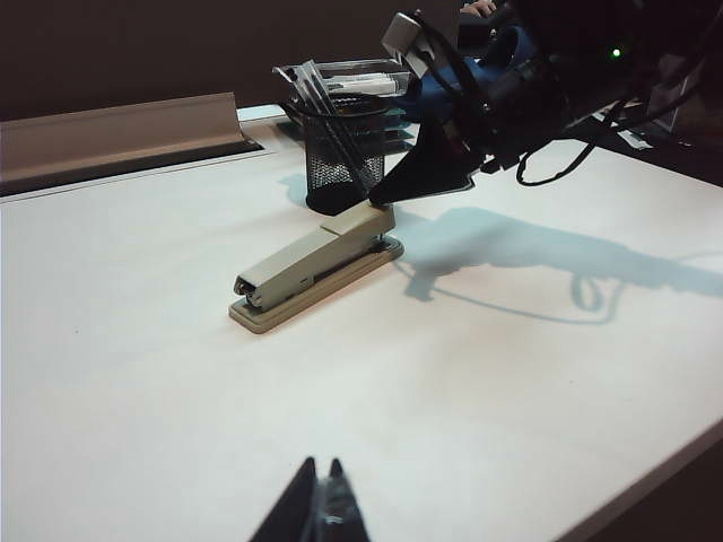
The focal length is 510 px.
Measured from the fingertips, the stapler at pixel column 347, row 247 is 30.9 cm away.
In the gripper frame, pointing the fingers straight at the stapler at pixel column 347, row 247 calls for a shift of 1.2 cm left and 9.7 cm down.
